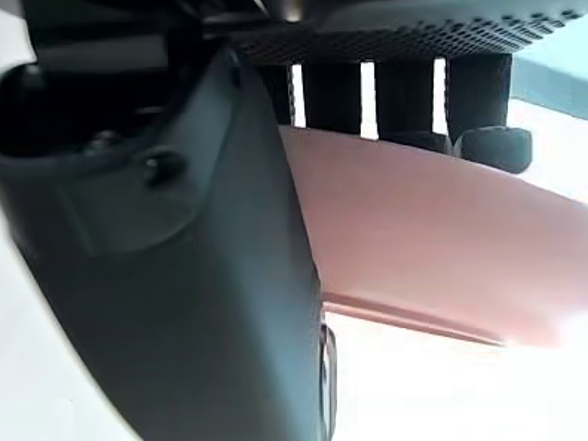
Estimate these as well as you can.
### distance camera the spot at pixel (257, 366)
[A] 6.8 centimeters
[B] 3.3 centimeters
[A] 6.8 centimeters

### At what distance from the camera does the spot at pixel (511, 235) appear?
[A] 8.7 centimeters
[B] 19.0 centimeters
[A] 8.7 centimeters

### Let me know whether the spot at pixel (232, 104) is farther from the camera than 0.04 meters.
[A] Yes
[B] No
[A] Yes

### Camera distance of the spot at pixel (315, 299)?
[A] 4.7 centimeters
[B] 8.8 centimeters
[B] 8.8 centimeters

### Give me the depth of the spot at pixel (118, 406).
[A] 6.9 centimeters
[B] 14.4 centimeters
[A] 6.9 centimeters

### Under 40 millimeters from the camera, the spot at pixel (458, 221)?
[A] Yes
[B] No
[B] No

